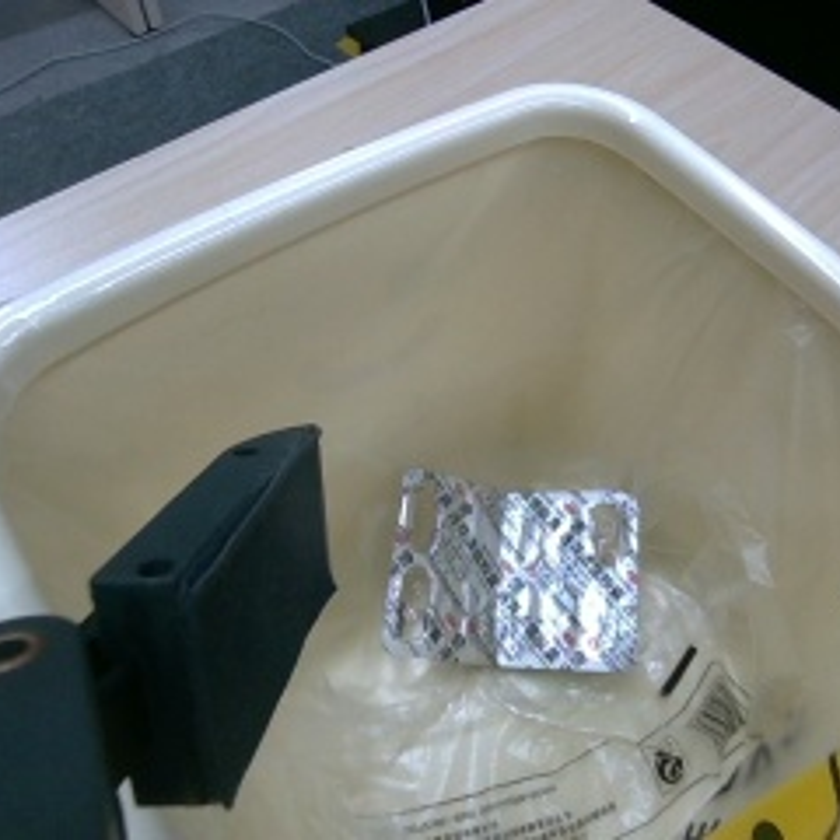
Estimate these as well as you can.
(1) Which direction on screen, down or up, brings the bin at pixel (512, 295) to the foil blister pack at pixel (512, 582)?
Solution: down
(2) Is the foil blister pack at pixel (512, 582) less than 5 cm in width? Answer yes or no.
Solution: no
